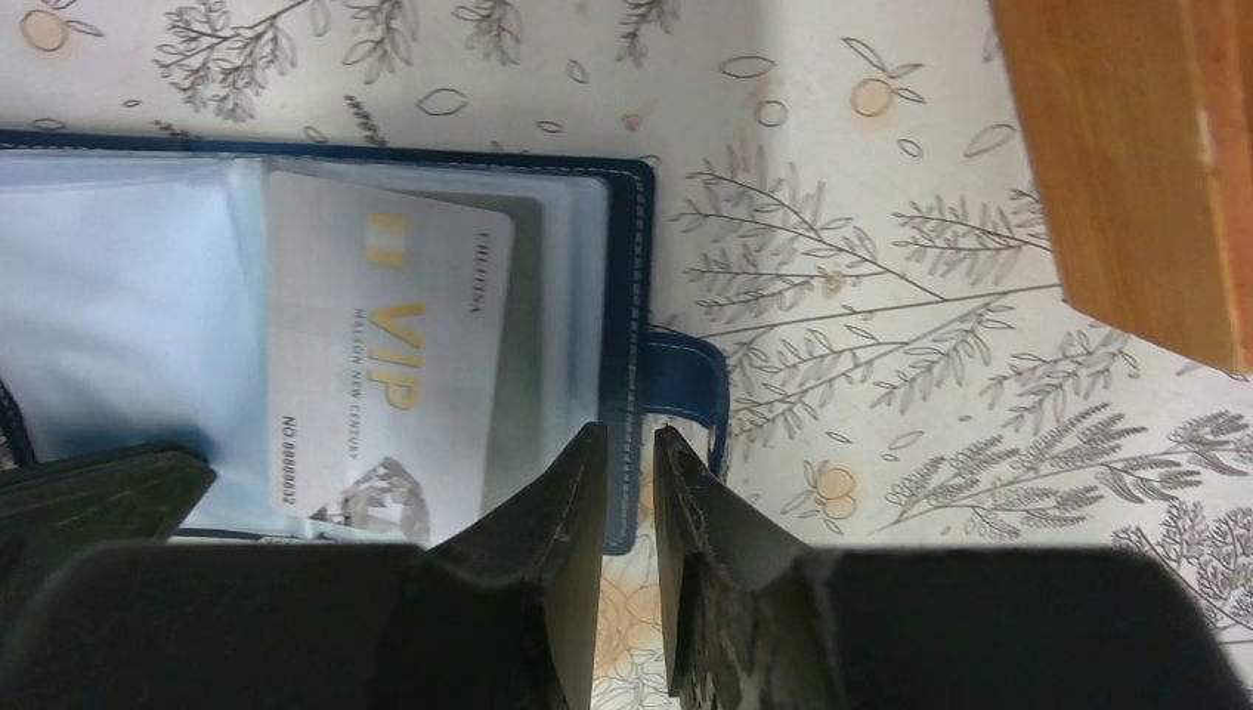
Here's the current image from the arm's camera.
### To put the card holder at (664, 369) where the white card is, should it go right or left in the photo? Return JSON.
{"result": "left"}

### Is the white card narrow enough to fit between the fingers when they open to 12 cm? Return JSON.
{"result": true}

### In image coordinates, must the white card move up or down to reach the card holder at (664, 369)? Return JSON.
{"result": "down"}

